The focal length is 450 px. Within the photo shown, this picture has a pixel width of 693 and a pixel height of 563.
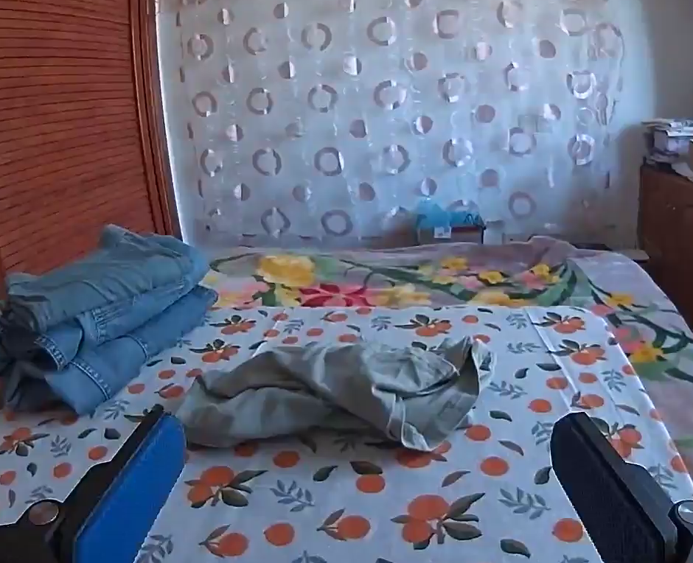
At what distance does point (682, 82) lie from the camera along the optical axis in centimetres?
168.9

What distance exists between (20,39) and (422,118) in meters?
1.717

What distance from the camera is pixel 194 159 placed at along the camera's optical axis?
2.288 m

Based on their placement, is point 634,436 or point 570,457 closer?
point 570,457

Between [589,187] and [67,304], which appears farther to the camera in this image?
[589,187]

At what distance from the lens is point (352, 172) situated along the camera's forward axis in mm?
2188

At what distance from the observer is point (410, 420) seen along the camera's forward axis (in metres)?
0.341

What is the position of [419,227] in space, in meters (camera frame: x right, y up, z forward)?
(0.340, 0.252, 2.121)

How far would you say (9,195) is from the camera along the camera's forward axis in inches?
31.47

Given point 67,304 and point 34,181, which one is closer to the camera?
point 67,304

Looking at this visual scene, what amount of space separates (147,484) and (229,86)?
233.5 cm

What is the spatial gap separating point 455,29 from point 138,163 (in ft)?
4.897

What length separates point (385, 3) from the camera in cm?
185.8

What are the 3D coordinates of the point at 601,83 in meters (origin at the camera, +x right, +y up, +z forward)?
(1.191, 0.942, 1.785)

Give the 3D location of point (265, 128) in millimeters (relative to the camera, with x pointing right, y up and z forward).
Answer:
(-404, 755, 2175)

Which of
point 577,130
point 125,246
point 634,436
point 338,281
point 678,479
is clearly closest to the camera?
point 678,479

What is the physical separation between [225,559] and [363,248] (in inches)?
82.09

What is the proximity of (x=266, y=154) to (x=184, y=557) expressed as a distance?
215.0cm

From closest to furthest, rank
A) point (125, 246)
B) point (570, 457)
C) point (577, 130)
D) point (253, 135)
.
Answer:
1. point (570, 457)
2. point (125, 246)
3. point (577, 130)
4. point (253, 135)

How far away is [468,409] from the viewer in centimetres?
35.3

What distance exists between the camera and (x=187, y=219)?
2.421 metres

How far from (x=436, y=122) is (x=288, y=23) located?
863 mm

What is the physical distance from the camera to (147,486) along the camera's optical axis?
89 mm
